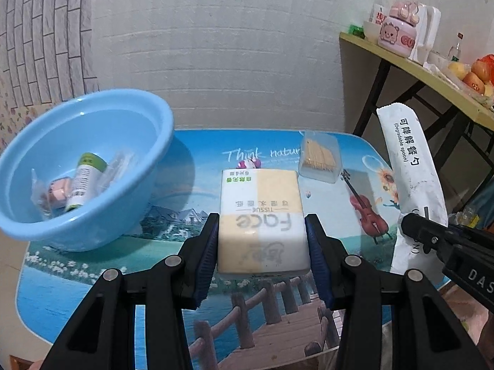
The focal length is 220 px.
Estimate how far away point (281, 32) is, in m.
0.649
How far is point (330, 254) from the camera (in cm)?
8.3
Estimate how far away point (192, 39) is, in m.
0.614
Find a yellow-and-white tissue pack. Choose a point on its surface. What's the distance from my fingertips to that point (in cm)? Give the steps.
Where the fingertips would meet: pixel (262, 219), depth ≈ 13.1 cm
Yellow-and-white tissue pack: pixel (262, 235), depth ≈ 10.5 cm
Ahead = object depth - fingertip depth = 10.5 - 13.1 = -2.6 cm
Right of the fingertips ≈ 0.0 cm
Down from the fingertips ≈ 0.2 cm
Total distance = sqrt(ahead^2 + right^2 + down^2) = sqrt((-2.6)^2 + 0.0^2 + 0.2^2) = 2.6 cm
